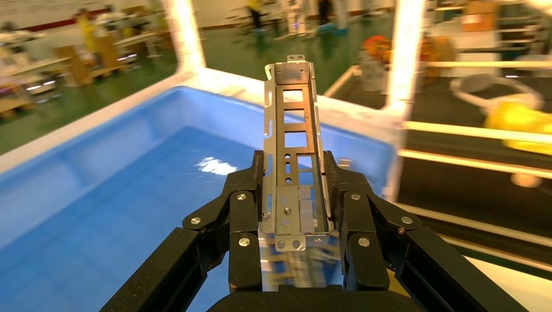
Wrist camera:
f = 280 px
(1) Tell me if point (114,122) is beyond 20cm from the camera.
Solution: yep
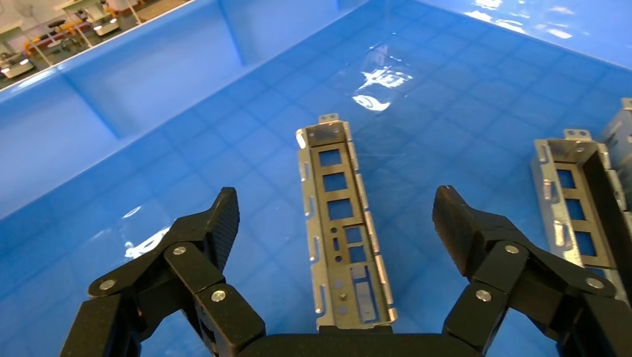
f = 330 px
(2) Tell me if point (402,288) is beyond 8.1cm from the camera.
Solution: yep
